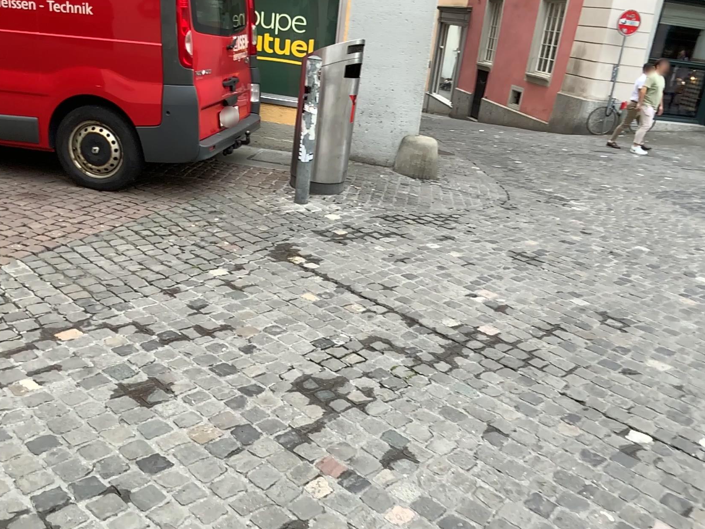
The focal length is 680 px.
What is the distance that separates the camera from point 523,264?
183 inches

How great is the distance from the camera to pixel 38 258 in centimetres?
382

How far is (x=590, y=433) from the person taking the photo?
2689 mm

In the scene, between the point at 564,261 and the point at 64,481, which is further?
the point at 564,261

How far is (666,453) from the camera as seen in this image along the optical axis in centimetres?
263

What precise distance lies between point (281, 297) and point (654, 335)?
2.05m

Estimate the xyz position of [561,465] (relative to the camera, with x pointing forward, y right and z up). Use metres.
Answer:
(2.47, 0.76, -0.73)

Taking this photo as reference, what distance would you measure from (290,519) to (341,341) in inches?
50.5

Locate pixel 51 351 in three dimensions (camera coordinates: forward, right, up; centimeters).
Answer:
(286, -128, -37)

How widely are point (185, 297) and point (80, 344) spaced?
716 mm

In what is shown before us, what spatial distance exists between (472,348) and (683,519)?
1270 mm

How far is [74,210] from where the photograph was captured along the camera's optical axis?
4710 millimetres

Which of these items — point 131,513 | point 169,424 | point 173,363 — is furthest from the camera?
point 173,363

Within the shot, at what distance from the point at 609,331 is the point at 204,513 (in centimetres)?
251

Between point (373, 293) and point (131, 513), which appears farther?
point (373, 293)

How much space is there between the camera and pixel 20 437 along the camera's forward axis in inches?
89.8

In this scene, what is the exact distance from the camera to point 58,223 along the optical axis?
4.40 metres

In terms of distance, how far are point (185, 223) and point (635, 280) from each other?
10.2 ft

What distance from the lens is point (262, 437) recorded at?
2442mm

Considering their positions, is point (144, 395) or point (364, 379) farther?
point (364, 379)

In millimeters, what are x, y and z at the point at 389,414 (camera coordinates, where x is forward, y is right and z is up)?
(2679, 147, -595)

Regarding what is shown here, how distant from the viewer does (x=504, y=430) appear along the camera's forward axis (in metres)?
2.65

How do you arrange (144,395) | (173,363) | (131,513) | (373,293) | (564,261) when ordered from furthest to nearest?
(564,261) > (373,293) > (173,363) > (144,395) > (131,513)
